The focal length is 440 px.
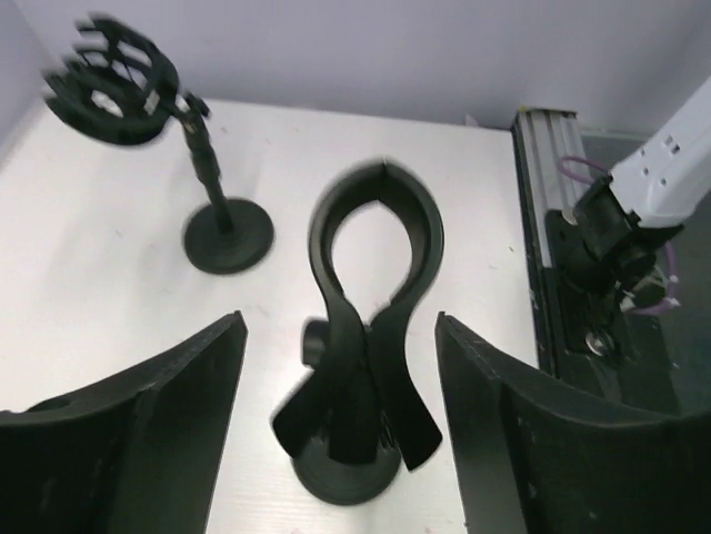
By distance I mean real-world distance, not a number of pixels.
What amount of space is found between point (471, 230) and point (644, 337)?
0.766ft

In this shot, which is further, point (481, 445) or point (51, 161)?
point (51, 161)

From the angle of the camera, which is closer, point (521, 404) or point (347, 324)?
point (521, 404)

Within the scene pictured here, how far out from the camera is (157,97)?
36.1 centimetres

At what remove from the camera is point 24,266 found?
50.6cm

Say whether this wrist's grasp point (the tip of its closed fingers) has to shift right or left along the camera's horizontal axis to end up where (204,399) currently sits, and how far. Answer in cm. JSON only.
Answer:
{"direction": "left", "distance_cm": 3.3}

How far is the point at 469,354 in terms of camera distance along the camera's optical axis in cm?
10.6

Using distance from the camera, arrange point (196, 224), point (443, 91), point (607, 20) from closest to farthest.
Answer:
point (196, 224), point (607, 20), point (443, 91)

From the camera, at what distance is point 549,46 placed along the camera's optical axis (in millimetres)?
600

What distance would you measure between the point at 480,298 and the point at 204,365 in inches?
17.44

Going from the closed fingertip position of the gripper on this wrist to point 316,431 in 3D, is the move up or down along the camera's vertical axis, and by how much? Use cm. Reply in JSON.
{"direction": "down", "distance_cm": 3.2}

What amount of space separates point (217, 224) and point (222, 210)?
0.097 feet

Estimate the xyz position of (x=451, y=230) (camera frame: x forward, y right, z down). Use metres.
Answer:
(0.563, 0.120, -0.053)

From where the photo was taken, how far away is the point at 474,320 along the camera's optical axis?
1.635ft

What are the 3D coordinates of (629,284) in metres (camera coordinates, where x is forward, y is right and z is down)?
(0.473, 0.297, 0.013)

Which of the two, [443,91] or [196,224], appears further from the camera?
[443,91]

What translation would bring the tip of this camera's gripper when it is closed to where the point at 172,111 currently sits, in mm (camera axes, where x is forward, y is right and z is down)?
(224, -154, -157)

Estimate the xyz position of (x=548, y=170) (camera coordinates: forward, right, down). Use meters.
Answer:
(0.626, 0.274, -0.147)

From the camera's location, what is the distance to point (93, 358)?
45.4 cm

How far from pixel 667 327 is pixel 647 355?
1.95 inches

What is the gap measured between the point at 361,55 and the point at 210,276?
0.389m

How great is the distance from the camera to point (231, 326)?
13.4cm

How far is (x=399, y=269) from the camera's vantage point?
1.731 feet

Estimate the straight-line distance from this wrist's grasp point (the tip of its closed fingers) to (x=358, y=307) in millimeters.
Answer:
351

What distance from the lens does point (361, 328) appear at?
0.446 ft

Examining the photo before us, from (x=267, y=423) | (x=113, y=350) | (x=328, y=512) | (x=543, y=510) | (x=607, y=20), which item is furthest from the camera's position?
(x=607, y=20)

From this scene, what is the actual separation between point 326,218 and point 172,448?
8.0 cm
